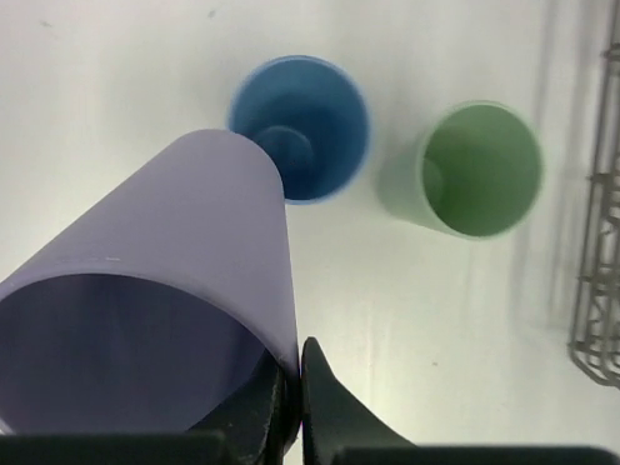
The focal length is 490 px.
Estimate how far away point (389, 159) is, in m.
0.427
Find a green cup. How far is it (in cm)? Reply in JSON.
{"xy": [466, 181], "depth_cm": 39.2}
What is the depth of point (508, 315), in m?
0.459
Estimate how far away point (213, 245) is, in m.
0.127
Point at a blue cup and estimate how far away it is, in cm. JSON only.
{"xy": [299, 106], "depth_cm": 35.5}
